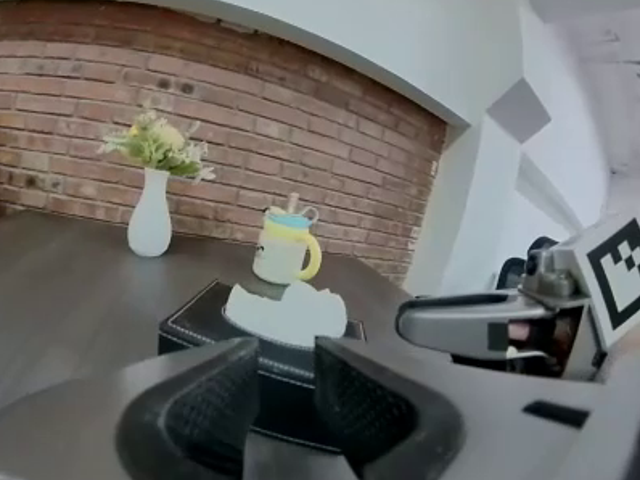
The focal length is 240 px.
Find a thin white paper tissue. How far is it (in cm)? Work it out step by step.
Pixel: (306, 314)
Endpoints: (228, 302), (345, 321)
Size in pixels = √((345 - 228)² + (321 - 302)²) = 119 px
Physical size ≈ 12.7 cm
Distance from the camera = focal length · physical size / size in pixels = 240 · 12.7 / 119 = 25.6 cm
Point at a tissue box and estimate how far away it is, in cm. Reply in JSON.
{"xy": [288, 414], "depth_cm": 18.8}
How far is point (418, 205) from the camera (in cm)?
103.9
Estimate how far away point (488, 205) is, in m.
0.912
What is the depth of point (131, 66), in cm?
57.0
